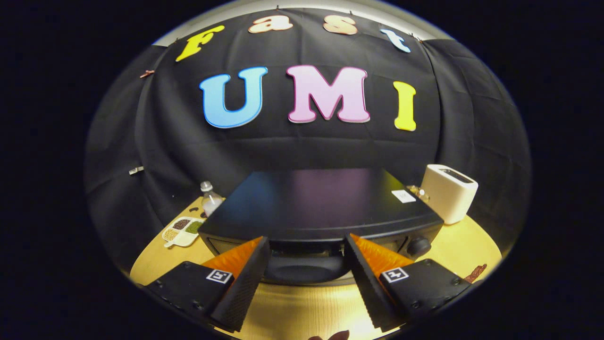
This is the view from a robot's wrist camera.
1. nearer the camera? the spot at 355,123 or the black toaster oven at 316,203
It's the black toaster oven at 316,203.
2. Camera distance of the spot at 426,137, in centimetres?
67 cm from the camera.
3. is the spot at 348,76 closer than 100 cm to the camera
Yes
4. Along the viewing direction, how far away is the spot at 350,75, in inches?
I'd say 21 in.
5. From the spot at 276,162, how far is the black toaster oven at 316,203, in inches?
Approximately 19 in.
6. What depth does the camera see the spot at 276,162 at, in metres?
Around 0.66 m.
